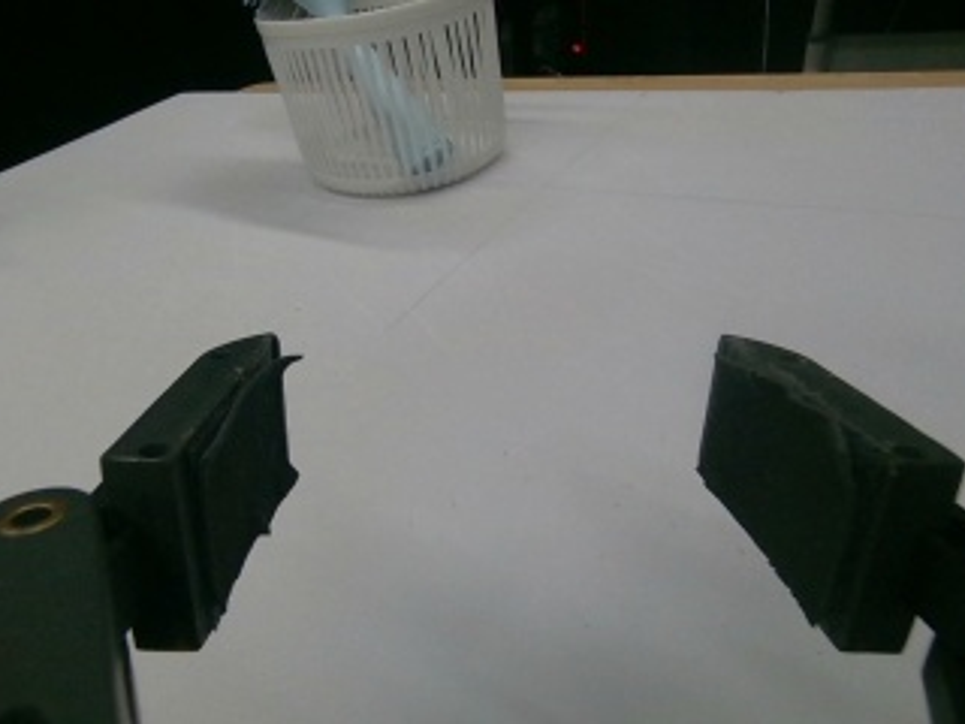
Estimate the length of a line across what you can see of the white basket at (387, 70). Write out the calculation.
Real size ≈ 11.9 cm
Edge pixels: (284, 101), (501, 93)
Size in the image = √((501 - 284)² + (101 - 93)²) = 217 px
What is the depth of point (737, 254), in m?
0.26
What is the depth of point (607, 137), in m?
0.38
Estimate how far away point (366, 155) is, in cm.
34.7
